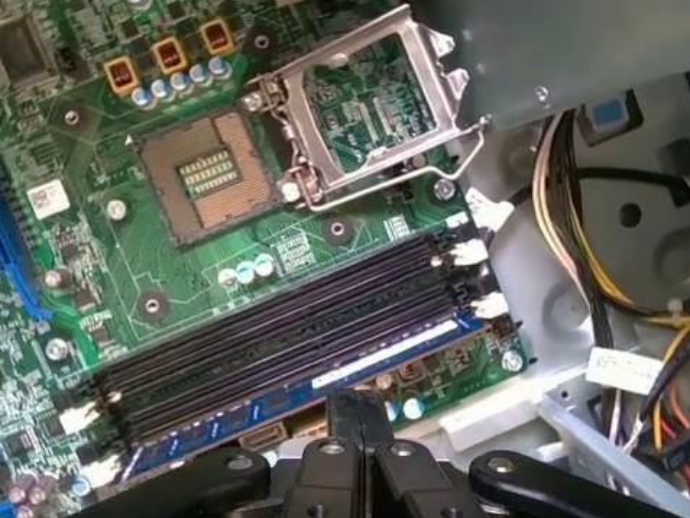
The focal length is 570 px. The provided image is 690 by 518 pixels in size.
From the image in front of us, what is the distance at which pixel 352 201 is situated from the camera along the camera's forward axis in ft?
0.71

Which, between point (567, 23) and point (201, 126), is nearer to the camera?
point (567, 23)

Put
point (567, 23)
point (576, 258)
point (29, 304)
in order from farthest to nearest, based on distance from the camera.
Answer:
point (576, 258), point (29, 304), point (567, 23)

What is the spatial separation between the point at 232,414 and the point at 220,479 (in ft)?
0.34

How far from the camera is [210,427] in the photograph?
19.9 centimetres

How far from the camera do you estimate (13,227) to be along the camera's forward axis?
0.20 meters

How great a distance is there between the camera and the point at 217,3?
0.667ft

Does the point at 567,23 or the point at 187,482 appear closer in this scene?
the point at 187,482

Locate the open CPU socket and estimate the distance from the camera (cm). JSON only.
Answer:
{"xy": [204, 174], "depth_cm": 20.8}

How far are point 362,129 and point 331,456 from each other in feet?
0.44

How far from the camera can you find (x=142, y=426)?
0.21 m

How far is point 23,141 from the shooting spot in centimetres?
20.0

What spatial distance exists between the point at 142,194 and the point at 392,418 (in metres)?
0.12

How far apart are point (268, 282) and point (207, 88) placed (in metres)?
0.07

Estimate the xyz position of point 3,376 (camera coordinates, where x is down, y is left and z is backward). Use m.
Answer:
(0.044, 0.127, -0.207)

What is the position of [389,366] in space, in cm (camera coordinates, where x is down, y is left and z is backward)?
(3.6, -1.5, -19.7)

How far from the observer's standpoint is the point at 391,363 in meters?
0.20

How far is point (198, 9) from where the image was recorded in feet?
0.67
